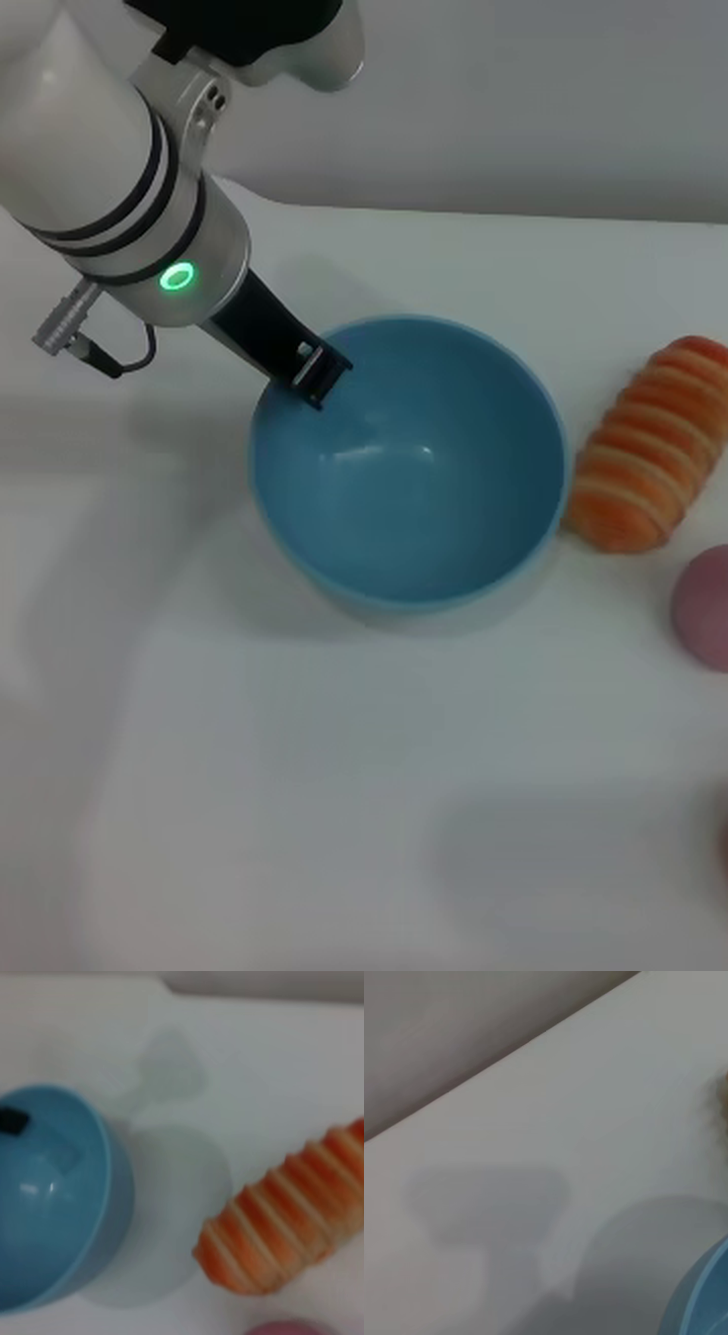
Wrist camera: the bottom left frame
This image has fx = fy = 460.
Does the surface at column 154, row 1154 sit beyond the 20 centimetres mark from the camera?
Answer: Yes.
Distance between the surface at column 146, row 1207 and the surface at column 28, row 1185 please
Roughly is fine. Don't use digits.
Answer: Eleven centimetres.
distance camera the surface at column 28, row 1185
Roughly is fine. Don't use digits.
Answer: Forty-one centimetres.
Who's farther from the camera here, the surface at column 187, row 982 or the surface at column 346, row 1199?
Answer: The surface at column 187, row 982.
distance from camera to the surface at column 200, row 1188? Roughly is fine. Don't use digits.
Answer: Thirty-seven centimetres.
